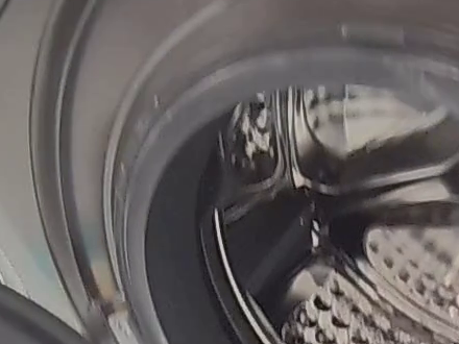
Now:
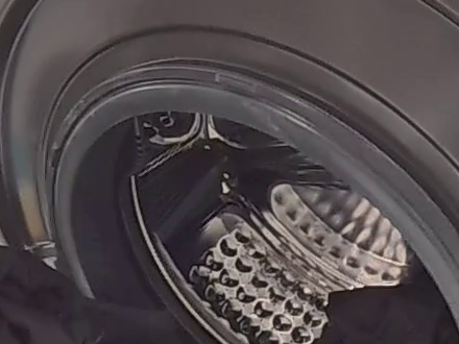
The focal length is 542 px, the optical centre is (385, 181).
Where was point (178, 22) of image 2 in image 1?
out of view
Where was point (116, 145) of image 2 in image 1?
[197, 170]
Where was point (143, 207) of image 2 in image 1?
[228, 252]
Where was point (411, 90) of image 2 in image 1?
out of view
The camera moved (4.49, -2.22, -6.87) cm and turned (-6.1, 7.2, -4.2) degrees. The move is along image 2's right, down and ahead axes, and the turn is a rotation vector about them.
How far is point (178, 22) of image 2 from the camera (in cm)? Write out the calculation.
Match in image 1: out of view, so can't triangulate
Depth ≈ 23.1 cm
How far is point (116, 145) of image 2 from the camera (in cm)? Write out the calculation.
Match in image 1: (197, 170)
Lens distortion: too large to triangulate
Depth ≈ 33.8 cm
